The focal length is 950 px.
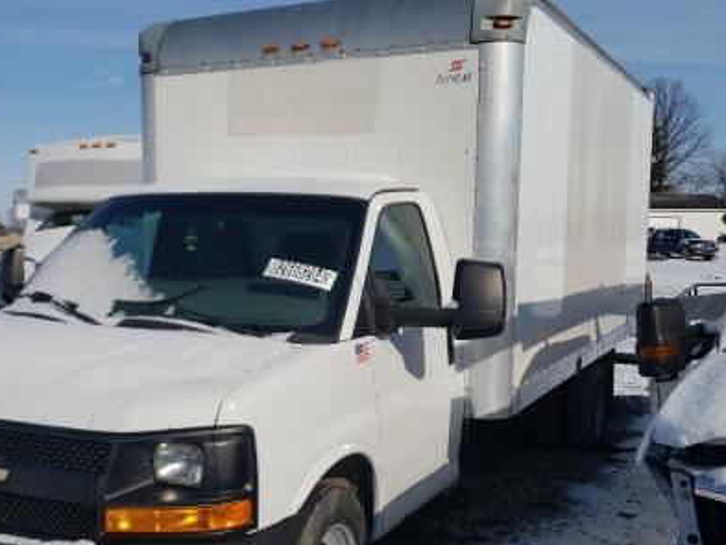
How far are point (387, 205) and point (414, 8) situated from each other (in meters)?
1.38

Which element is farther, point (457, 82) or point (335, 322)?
point (457, 82)

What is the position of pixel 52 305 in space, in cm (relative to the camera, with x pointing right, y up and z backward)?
(-150, -16, -449)

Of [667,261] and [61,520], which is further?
[667,261]

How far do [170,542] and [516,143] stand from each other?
311 centimetres

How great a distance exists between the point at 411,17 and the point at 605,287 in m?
3.63

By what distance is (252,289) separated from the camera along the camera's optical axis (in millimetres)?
4435

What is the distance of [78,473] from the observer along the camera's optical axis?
11.0 feet

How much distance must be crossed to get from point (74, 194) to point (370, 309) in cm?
949

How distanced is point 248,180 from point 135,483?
7.67 ft

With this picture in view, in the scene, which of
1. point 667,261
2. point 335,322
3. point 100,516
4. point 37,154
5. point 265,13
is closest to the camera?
point 100,516

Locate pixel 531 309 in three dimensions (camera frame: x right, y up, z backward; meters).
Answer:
(1.03, -0.23, -5.91)

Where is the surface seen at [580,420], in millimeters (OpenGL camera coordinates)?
(1831, -1248, -8057)

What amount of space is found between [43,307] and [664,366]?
9.59 feet

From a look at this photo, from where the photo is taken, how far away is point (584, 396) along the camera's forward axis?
809 centimetres

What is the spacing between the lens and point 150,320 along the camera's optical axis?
4.21m

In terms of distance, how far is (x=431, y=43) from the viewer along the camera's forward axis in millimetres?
5472

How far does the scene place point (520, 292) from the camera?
5.62 meters

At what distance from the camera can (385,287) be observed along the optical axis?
15.2 feet

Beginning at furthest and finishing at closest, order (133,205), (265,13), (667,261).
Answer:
1. (667,261)
2. (265,13)
3. (133,205)

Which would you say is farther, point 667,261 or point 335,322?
point 667,261

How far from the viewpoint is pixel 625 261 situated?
9274mm

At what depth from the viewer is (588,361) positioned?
7.65 metres
